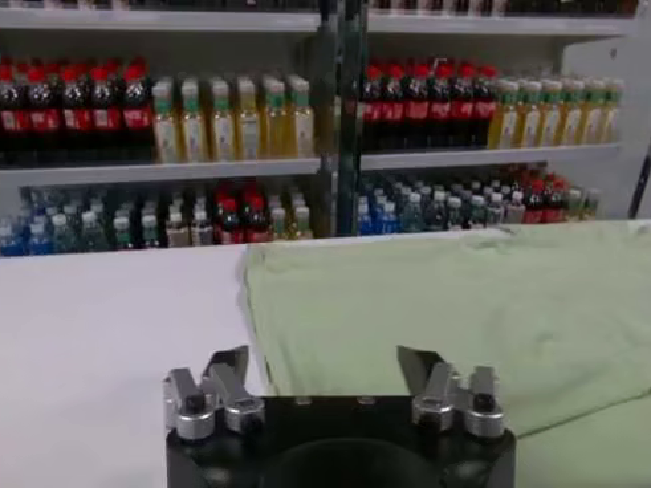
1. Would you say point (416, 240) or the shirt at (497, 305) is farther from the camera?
point (416, 240)
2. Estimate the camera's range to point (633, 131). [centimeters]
approximately 139.7 centimeters
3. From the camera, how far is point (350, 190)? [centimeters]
approximately 117.5 centimeters
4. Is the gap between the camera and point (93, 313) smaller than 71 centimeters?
yes
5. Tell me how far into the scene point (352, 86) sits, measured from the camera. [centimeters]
approximately 107.9 centimeters
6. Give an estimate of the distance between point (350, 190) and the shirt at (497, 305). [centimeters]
approximately 78.8 centimeters
